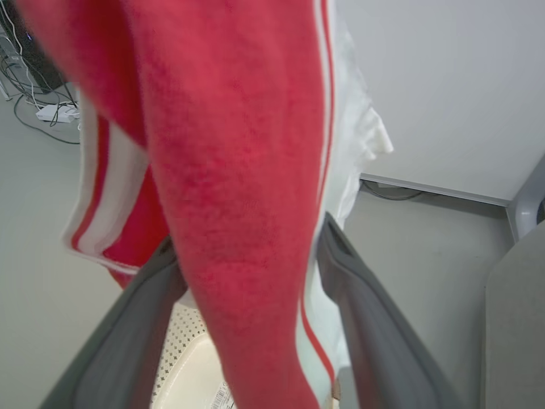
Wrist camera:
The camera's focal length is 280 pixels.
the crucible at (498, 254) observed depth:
not in the image
